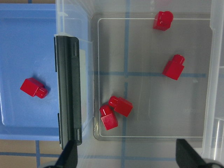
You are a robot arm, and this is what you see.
How far into the scene is the surface at (206, 83), counting from the camera, in inches? 16.2
How far into the scene is the surface at (208, 65), counting from the camera, in inches? 15.9
How far into the scene is the surface at (123, 42), counting from the camera, in inches? 15.7
How far into the scene is the surface at (95, 54), counting from the camera, in inches? 15.9
How far into the scene is the black clip handle at pixel (68, 87), counting from the camera, in inches? 9.8
How far into the scene is the surface at (40, 6), counting from the camera, in inches? 14.4
